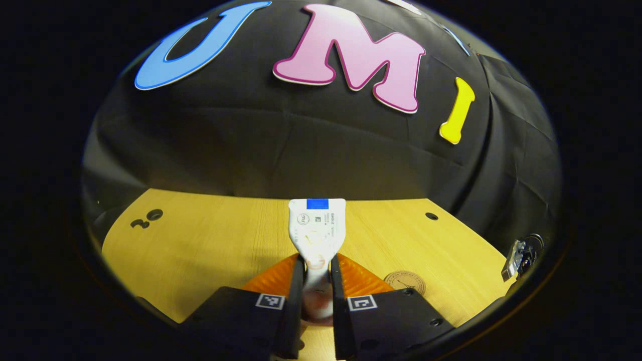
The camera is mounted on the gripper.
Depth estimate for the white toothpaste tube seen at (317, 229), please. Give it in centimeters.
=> Approximately 12.6 cm
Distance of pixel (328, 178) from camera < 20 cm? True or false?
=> False
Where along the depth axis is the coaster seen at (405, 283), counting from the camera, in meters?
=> Approximately 0.209 m
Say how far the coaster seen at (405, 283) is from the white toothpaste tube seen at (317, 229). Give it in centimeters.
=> Approximately 24.3 cm
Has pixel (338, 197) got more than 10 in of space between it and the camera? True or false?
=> True
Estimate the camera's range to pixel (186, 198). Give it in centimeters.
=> Approximately 33.2 cm
